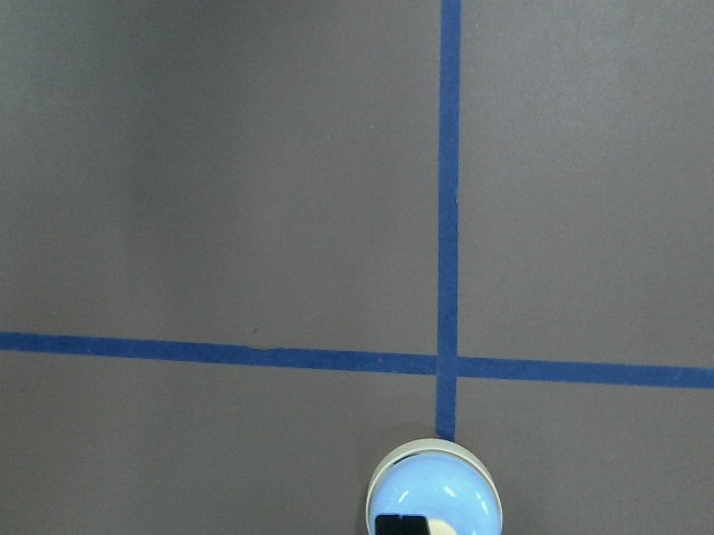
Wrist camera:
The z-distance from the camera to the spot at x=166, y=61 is 11 inches.
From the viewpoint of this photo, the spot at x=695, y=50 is 10 inches away.
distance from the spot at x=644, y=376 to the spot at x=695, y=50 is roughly 6 inches
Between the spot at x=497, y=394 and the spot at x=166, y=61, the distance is 10 inches.
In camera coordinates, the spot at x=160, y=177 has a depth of 11 inches.
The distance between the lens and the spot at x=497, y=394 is 10 inches.
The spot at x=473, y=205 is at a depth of 10 inches.
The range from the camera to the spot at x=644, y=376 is 10 inches.
